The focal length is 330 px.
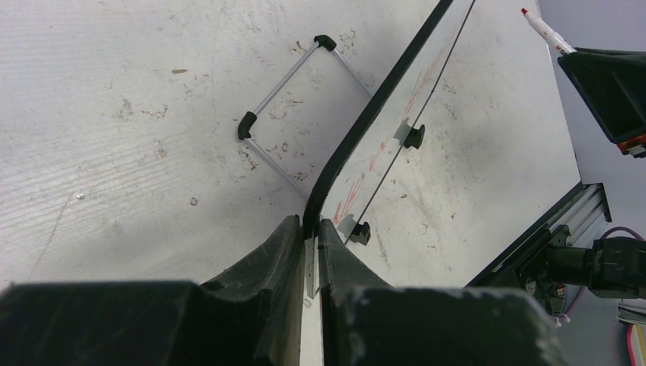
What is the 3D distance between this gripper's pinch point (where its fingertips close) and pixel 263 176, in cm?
16.5

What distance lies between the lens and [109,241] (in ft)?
0.775

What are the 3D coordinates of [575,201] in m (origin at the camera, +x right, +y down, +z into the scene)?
(0.512, 0.029, 0.655)

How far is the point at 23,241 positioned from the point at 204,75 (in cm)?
17.7

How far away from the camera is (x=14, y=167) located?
0.212m

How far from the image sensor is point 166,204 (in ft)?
0.850

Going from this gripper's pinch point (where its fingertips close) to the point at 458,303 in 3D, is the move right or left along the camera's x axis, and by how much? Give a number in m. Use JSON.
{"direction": "right", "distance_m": 0.019}

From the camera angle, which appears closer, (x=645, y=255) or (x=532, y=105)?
(x=645, y=255)

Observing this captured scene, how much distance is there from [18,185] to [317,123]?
0.242 m

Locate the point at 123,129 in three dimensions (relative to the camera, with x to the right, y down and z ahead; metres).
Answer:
(-0.150, -0.044, 0.247)

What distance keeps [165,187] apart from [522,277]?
536 millimetres

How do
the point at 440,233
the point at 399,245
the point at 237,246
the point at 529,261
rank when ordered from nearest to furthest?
the point at 237,246 → the point at 399,245 → the point at 440,233 → the point at 529,261

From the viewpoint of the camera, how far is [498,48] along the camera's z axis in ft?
1.806

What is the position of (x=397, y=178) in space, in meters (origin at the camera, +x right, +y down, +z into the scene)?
(0.092, -0.010, 0.398)

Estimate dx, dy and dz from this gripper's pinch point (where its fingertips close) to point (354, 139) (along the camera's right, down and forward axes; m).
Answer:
(0.018, -0.035, -0.022)

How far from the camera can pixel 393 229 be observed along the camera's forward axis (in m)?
0.388

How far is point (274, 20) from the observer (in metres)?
0.325

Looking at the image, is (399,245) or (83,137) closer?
(83,137)

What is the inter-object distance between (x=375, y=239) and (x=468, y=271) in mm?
180

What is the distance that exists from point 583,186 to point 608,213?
106mm

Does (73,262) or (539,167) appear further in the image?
(539,167)

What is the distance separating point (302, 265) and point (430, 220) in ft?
1.106

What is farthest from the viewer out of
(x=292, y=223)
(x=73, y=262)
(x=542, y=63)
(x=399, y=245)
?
(x=542, y=63)

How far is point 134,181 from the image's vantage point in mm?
248

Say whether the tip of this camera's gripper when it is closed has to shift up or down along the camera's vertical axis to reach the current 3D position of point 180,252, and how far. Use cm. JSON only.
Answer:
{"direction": "down", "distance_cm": 3.5}

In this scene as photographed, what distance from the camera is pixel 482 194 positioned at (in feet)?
1.617

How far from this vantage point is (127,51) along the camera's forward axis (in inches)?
9.95
